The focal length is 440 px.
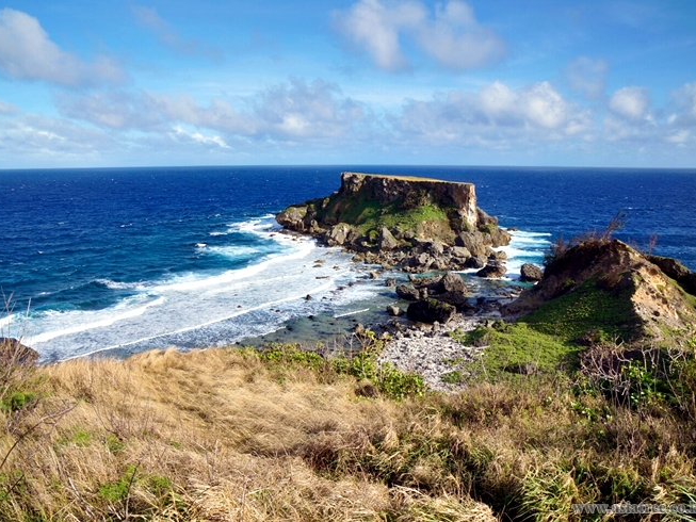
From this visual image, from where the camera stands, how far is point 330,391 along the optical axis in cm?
1179

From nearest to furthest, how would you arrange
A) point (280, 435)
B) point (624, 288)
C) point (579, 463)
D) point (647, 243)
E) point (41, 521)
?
point (41, 521) < point (579, 463) < point (280, 435) < point (624, 288) < point (647, 243)

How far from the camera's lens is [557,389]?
10379 mm

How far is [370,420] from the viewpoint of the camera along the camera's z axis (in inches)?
363

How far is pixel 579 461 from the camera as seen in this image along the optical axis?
6702 millimetres

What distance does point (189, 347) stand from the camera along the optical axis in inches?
1095

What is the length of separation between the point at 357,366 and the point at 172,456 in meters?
8.56

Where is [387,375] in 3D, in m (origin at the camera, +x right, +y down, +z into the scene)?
(1.21, 3.52, 13.67)

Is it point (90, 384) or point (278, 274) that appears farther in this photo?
point (278, 274)

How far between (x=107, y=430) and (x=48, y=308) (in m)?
32.4

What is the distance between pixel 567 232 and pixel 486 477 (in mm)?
72533

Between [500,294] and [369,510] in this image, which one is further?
[500,294]

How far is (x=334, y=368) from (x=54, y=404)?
779 cm

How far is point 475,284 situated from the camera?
43001mm

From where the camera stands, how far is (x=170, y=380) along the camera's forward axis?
13.7m

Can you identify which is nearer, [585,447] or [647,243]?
[585,447]

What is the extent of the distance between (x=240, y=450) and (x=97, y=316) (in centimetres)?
2938

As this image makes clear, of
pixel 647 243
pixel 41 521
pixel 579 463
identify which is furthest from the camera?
pixel 647 243

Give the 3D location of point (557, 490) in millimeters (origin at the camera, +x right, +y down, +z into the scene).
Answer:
(2848, 3119, 6081)

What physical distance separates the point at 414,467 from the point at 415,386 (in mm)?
6088

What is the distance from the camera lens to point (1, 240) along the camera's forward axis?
5792 centimetres

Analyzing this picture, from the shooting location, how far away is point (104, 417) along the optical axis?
8649mm

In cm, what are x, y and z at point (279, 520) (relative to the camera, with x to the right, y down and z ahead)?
(-80, 304, 519)
